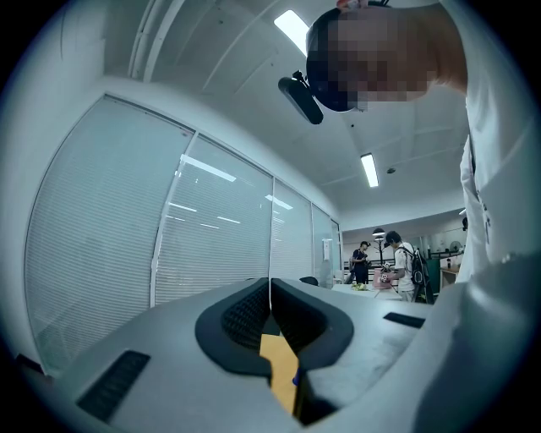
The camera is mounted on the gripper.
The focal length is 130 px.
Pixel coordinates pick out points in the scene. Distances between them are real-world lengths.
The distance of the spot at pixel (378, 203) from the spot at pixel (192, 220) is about 16.3 ft.
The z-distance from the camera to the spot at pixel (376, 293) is 4.3 ft.
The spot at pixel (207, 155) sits 3.6 ft from the camera.
